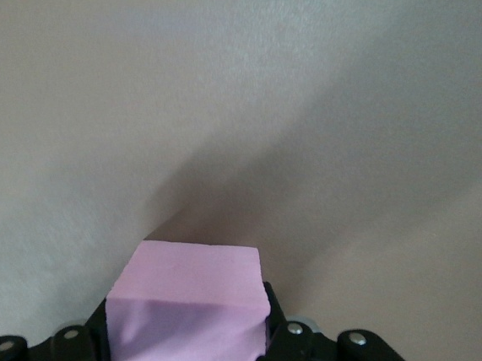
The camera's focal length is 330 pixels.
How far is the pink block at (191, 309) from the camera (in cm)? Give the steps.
Real size ~ 5.8 cm
Edge pixels: (106, 309), (268, 309)
Size in pixels = 268 - 106 = 162 px
Distance from the camera = focal length * real size / size in pixels = 330 * 5.8 / 162 = 11.8 cm
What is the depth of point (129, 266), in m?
0.141
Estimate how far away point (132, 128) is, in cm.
16.3
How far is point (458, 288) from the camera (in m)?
0.178
